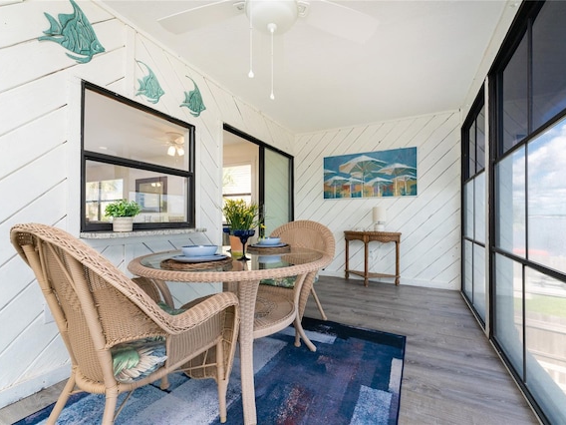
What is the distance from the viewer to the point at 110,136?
2.13 meters

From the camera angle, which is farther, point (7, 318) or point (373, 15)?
point (373, 15)

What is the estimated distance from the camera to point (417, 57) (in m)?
2.53

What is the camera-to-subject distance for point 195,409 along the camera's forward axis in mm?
1445

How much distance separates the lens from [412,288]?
151 inches

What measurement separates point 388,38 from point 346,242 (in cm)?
285

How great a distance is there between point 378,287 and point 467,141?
233cm

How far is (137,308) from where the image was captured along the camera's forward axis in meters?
0.99

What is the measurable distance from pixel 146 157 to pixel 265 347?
6.28 ft

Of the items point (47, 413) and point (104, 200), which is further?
point (104, 200)

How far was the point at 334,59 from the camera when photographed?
2.56 metres

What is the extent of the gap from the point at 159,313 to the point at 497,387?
1.98m

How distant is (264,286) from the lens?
6.93ft

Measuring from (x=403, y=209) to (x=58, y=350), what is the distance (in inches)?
165

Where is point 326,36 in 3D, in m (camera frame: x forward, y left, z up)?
(2.22, -0.36, 1.46)

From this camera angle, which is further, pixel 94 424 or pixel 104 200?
pixel 104 200

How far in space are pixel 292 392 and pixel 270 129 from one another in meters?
3.53

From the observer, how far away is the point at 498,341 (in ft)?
6.65

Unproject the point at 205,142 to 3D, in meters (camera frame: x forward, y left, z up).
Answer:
(2.91, 0.83, 0.76)

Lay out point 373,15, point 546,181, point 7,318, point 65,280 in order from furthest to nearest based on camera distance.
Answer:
point 373,15 → point 7,318 → point 546,181 → point 65,280

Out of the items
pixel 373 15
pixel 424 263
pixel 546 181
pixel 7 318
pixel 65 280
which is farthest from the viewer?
pixel 424 263

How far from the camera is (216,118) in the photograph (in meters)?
3.07

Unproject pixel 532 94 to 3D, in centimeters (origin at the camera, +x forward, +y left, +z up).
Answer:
(149, -142, 67)
